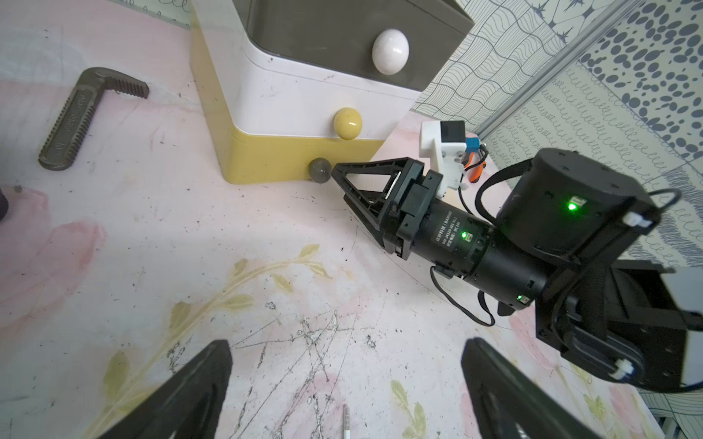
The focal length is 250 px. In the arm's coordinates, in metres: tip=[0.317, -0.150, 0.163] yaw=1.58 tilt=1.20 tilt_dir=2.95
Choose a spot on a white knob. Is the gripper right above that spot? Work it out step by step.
White knob: at (391, 49)
Going straight down, the gripper lands at: (265, 392)
Gap right in the picture ≈ 0.015 m
Gap up in the picture ≈ 0.186 m
Picture right, in the arm's axes = (cos(yaw), sin(yaw)) = (cos(1.58), sin(1.58)) = (-0.009, 1.000)
Picture up, in the arm's axes = (-sin(yaw), cos(yaw)) = (-1.000, -0.009)
Move = gap right × picture right + gap up × picture up = 0.015 × (-0.009, 1.000) + 0.186 × (-1.000, -0.009) = (-0.186, 0.013) m
New position = tip + move = (0.317, -0.150) + (-0.186, 0.013) = (0.131, -0.137) m
Distance to move = √((-0.186)² + 0.013²) = 0.186 m
Lined up (within 0.02 m)? 0.186 ≥ 0.02, so no
